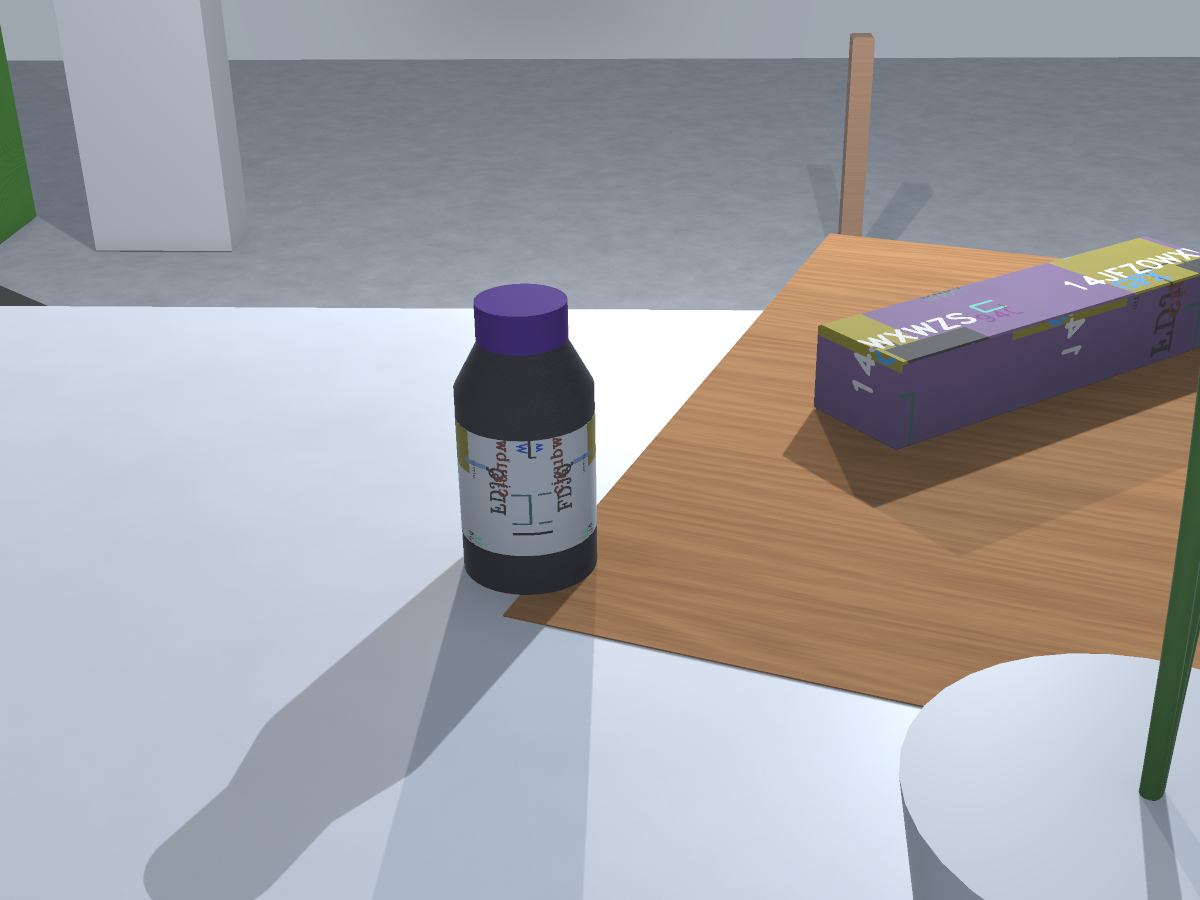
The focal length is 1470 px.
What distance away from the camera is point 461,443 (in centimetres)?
47.8

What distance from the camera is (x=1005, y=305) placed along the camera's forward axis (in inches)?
24.39

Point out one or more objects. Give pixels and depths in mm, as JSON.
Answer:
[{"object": "bottle", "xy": [526, 445], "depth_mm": 465}]

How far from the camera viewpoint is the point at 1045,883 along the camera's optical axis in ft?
0.821

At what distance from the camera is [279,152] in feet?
12.720

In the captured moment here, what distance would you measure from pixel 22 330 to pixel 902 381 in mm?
425

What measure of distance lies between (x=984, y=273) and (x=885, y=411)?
0.722ft

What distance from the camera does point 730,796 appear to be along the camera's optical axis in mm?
397

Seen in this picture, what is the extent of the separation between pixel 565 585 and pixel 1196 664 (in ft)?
0.654

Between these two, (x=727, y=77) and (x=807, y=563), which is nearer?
(x=807, y=563)

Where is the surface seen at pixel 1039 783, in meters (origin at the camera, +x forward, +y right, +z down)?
(0.274, 0.082, 0.062)

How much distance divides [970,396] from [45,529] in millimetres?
360

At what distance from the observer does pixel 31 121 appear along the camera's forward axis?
13.861ft

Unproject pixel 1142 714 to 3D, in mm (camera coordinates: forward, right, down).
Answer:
(292, 108, 53)

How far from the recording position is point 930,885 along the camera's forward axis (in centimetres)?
26.5

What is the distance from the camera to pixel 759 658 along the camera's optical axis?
1.491 feet

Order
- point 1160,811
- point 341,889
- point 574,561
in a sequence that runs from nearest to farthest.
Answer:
1. point 1160,811
2. point 341,889
3. point 574,561

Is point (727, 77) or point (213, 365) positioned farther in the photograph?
point (727, 77)
